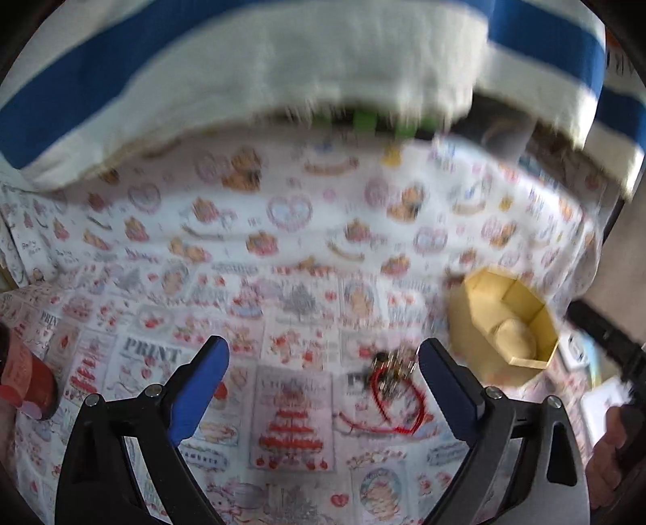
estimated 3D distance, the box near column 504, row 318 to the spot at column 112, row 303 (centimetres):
40.4
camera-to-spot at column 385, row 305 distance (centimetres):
22.0
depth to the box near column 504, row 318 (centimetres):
22.0
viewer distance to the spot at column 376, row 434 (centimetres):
13.6
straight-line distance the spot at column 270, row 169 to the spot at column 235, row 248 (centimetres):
8.5
